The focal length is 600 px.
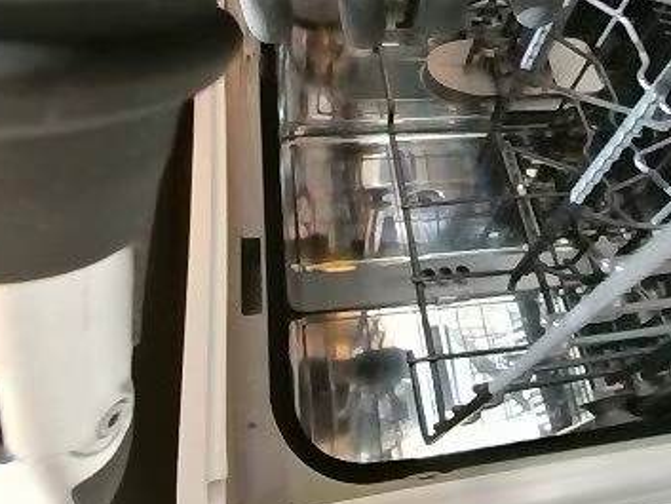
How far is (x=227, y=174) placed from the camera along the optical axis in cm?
29.5

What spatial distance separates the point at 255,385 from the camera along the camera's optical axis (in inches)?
10.13

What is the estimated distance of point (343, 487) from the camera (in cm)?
24.3

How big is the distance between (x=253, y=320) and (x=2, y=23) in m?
0.225

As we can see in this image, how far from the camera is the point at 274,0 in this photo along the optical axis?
0.171m

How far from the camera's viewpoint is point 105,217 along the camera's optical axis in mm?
64

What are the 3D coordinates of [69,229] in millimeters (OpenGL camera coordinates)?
(-26, 2, -62)

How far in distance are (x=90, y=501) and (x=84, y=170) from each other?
57 mm

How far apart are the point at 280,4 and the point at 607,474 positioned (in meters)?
0.219

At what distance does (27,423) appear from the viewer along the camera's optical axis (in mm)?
76

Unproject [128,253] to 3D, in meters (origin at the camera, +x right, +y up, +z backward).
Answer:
(-0.023, 0.000, -0.071)

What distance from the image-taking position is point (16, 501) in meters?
0.084

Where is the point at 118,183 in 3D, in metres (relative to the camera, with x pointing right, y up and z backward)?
(-0.022, 0.007, -0.062)

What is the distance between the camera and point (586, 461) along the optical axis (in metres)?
0.251

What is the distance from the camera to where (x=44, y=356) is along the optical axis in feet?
0.231

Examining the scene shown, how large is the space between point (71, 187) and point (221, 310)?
0.182m

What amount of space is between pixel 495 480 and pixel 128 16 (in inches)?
9.35
